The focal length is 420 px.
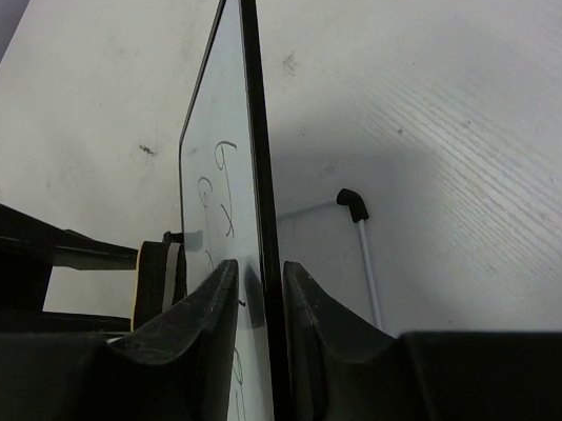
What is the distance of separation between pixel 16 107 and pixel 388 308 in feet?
1.963

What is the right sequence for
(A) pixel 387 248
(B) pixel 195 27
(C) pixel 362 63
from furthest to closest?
(B) pixel 195 27
(C) pixel 362 63
(A) pixel 387 248

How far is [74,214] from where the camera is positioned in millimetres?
464

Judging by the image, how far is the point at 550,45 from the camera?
224 mm

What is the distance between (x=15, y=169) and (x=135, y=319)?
525mm

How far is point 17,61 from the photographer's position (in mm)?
601

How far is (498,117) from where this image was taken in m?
0.234

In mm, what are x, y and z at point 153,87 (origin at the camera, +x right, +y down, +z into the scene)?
(-128, -123, 409)

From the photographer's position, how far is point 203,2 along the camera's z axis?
0.381 m

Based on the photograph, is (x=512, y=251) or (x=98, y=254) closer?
(x=98, y=254)

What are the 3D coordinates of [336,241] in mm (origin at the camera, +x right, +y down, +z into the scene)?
(36, 21, 278)

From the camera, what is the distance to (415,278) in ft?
0.812

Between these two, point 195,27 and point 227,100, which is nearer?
point 227,100

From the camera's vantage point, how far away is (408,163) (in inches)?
10.15

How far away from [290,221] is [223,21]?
158 mm

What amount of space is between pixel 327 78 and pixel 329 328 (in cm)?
24.6

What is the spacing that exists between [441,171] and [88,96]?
40.9cm

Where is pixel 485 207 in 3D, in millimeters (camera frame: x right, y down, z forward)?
(112, -1, 231)

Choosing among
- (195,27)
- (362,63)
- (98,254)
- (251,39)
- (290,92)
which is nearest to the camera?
(251,39)

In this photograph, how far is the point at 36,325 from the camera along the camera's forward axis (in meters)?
0.172

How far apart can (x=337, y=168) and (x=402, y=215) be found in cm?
5.5

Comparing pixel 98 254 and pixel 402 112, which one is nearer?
pixel 98 254

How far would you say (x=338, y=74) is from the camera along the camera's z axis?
0.293 metres
